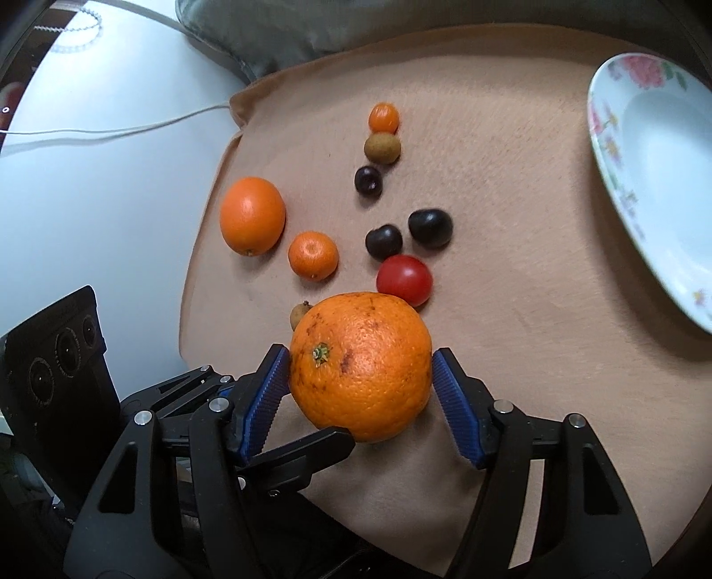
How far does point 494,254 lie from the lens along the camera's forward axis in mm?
143

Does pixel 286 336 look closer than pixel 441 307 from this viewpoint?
No

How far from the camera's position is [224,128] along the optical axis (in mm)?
328

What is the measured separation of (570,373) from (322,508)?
21.3 centimetres

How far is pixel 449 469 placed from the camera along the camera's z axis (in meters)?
0.13

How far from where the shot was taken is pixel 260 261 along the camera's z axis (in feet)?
0.87

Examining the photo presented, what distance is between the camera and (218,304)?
306 millimetres

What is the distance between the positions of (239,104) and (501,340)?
16.79 inches

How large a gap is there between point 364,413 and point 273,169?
27.1 cm

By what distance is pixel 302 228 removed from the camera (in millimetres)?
238

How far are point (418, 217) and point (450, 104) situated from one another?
0.10m

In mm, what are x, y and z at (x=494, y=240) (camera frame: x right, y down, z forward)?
(79, -24, 143)

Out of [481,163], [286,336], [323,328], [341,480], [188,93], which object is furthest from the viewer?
[188,93]

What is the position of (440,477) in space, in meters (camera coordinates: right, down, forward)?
(0.052, 0.123, 0.135)

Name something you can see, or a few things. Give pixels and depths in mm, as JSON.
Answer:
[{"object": "big orange", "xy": [361, 365], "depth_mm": 101}]

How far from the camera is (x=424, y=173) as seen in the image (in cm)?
17.4

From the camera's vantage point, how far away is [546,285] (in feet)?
0.40

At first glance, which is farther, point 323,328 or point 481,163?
point 481,163
